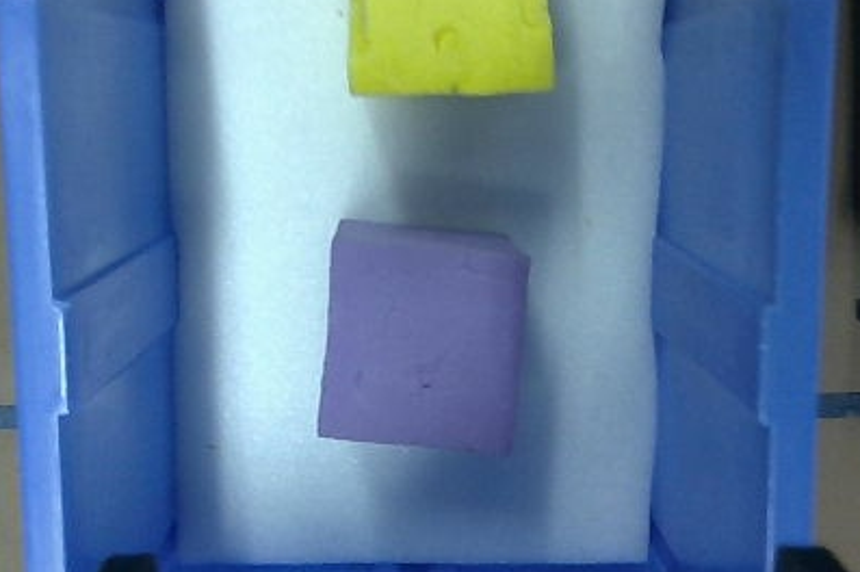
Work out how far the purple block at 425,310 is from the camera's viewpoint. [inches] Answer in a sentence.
The depth of the purple block at 425,310 is 11.8 in.
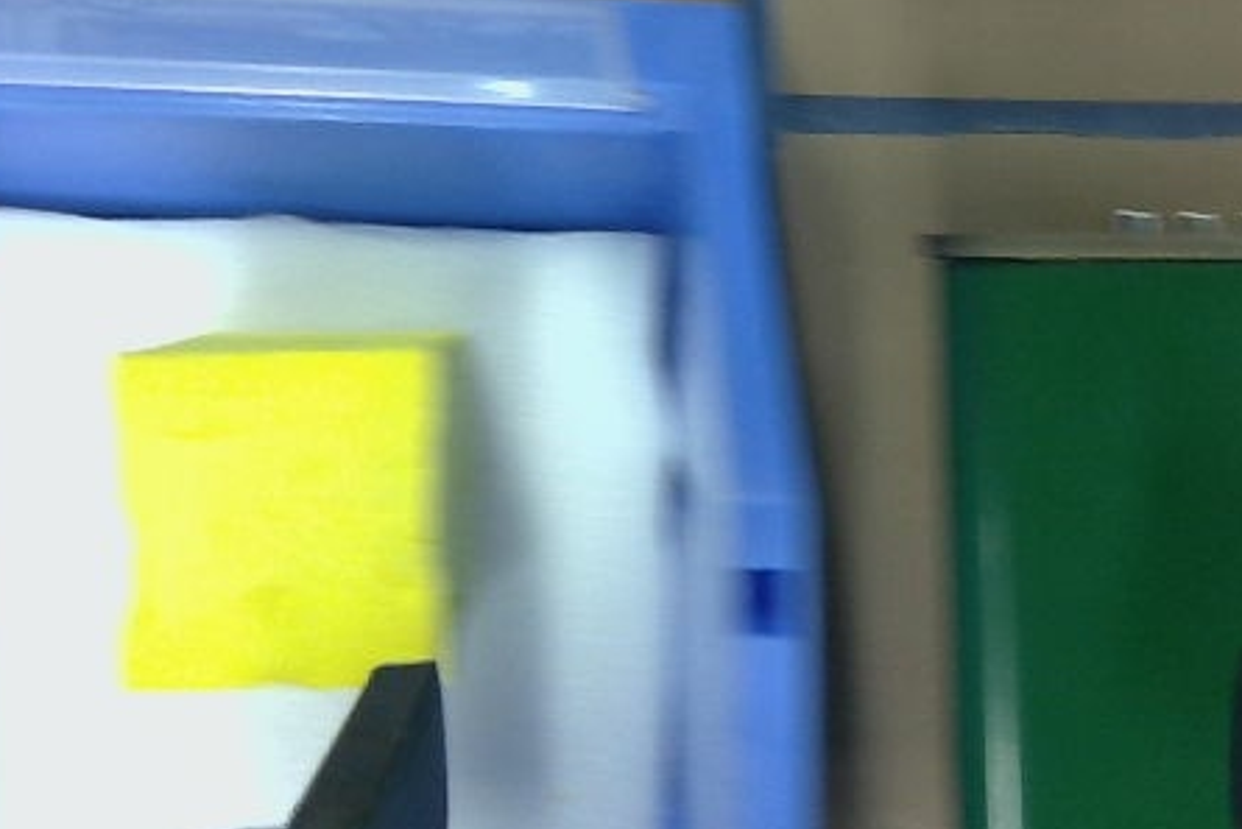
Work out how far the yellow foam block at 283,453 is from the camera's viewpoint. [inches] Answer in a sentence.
The depth of the yellow foam block at 283,453 is 9.6 in.
